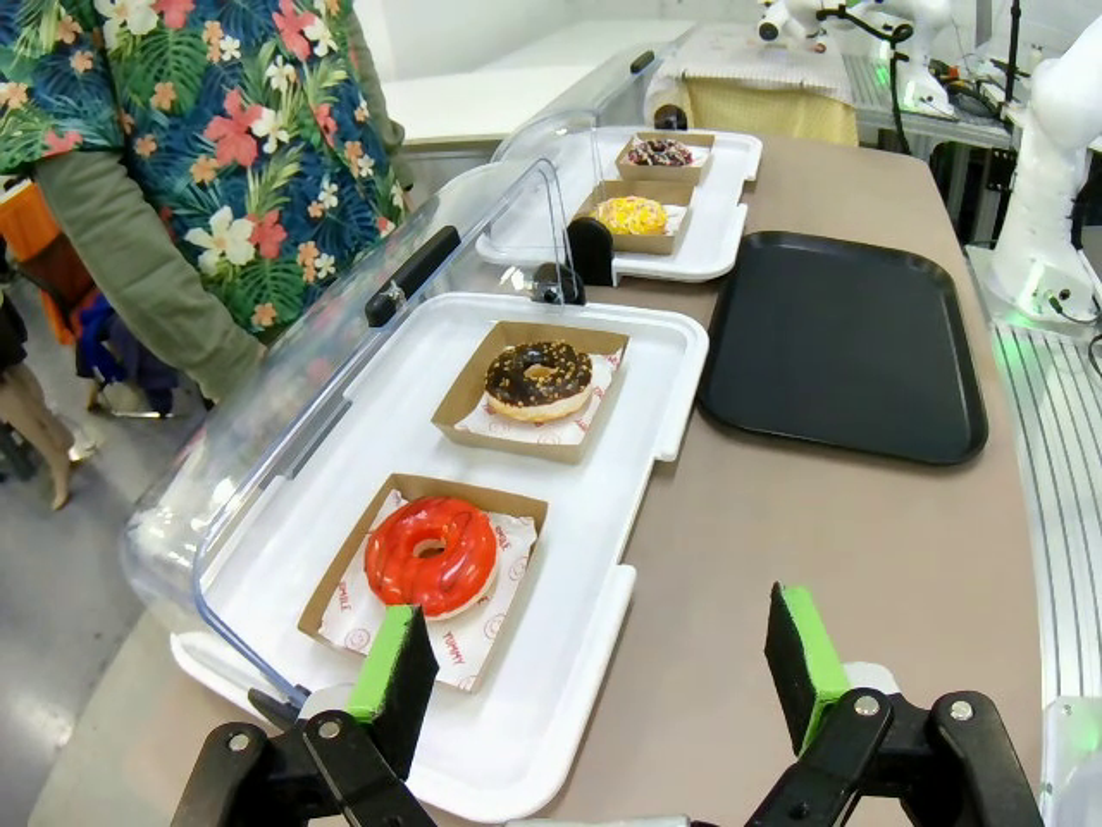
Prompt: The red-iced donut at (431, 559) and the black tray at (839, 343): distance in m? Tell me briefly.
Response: ~0.424 metres

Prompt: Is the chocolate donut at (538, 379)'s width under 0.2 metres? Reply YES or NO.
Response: YES

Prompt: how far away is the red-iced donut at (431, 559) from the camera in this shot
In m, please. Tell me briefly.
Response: Somewhere near 0.405 metres.

